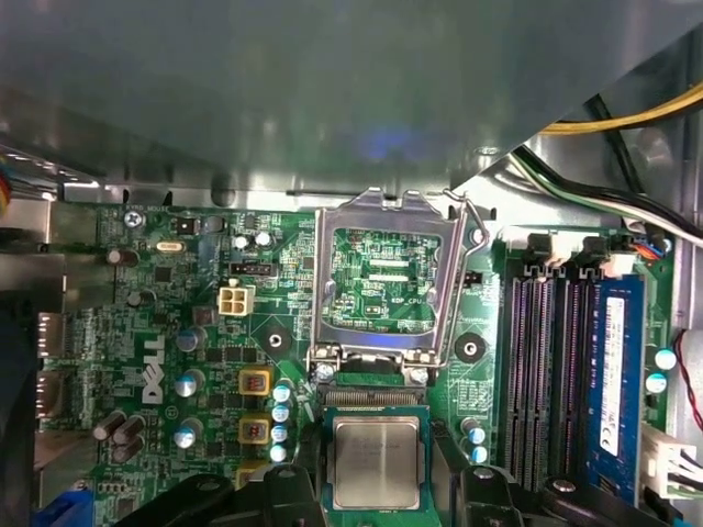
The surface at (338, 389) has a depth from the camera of 166 mm.
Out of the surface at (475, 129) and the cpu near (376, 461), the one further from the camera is the cpu near (376, 461).
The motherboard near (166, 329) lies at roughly 166 mm from the camera.
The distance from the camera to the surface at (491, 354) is 168 mm.
